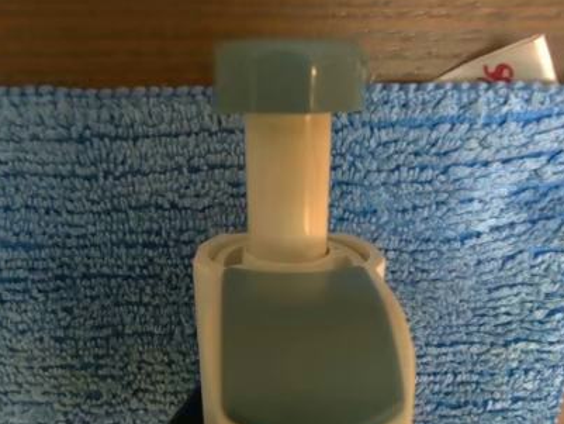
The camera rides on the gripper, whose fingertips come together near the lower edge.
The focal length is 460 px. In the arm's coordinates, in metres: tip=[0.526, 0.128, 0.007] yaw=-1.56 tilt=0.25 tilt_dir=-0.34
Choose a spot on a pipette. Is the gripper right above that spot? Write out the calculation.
Pipette: at (305, 357)
Going straight down, the gripper lands at: (270, 384)
Error right in the image ≈ 0.003 m
Error up in the image ≈ 0.029 m
Image right, in the arm's axes = (cos(yaw), sin(yaw)) = (cos(-1.56), sin(-1.56)) = (0.011, -1.000)
Image up, in the arm's axes = (-sin(yaw), cos(yaw)) = (1.000, 0.011)
Move = error right * image right + error up * image up = 0.003 * (0.011, -1.000) + 0.029 * (1.000, 0.011) = (0.029, -0.003) m
Goal = tip + move = (0.526, 0.128) + (0.029, -0.003) = (0.555, 0.125) m
Distance to move = sqrt(0.029^2 + (-0.003)^2) = 0.029 m
Lined up (within 0.02 m)? 0.029 >= 0.02, so no
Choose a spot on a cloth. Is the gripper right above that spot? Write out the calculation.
Cloth: at (13, 269)
Going straight down, the gripper lands at: (270, 384)
Error right in the image ≈ -0.056 m
Error up in the image ≈ 0.029 m
Image right, in the arm's axes = (cos(yaw), sin(yaw)) = (cos(-1.56), sin(-1.56)) = (0.011, -1.000)
Image up, in the arm's axes = (-sin(yaw), cos(yaw)) = (1.000, 0.011)
Move = error right * image right + error up * image up = -0.056 * (0.011, -1.000) + 0.029 * (1.000, 0.011) = (0.028, 0.056) m
Goal = tip + move = (0.526, 0.128) + (0.028, 0.056) = (0.554, 0.184) m
Distance to move = sqrt(0.028^2 + 0.056^2) = 0.063 m
Lined up (within 0.02 m)? 0.063 >= 0.02, so no
